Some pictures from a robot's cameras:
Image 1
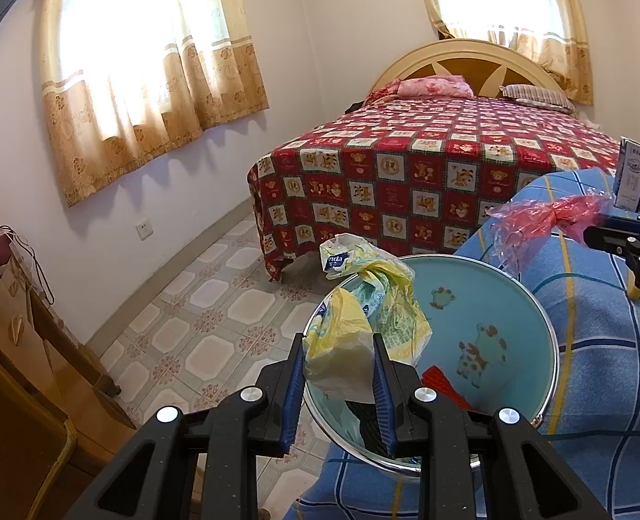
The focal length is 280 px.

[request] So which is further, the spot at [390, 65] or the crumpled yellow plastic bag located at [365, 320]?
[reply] the spot at [390, 65]
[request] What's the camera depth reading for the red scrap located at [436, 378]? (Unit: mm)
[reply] 340 mm
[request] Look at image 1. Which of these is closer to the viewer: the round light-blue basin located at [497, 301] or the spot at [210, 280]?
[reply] the round light-blue basin located at [497, 301]
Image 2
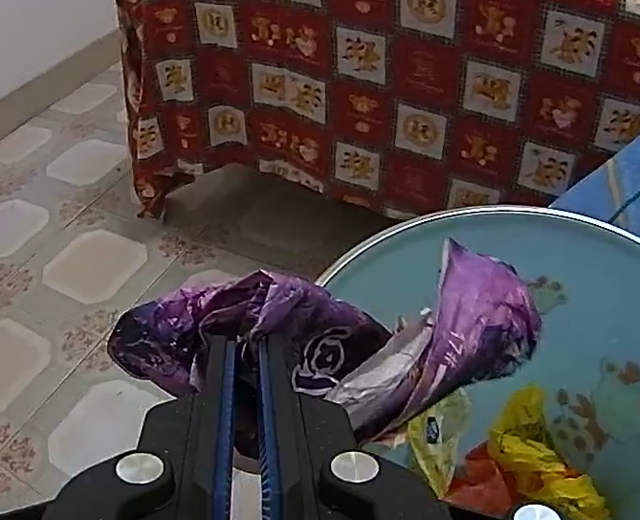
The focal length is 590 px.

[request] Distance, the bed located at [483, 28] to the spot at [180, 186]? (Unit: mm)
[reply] 769 mm
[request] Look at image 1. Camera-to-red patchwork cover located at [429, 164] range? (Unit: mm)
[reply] 677 mm
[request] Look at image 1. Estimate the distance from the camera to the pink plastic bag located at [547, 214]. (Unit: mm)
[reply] 279 mm
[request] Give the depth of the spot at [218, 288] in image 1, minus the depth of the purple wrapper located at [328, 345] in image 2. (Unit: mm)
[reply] 1215 mm
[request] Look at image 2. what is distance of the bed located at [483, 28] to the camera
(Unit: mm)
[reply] 713 mm
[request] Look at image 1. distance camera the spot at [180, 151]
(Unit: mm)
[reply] 1445 mm
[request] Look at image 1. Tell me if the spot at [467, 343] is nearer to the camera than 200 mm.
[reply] no
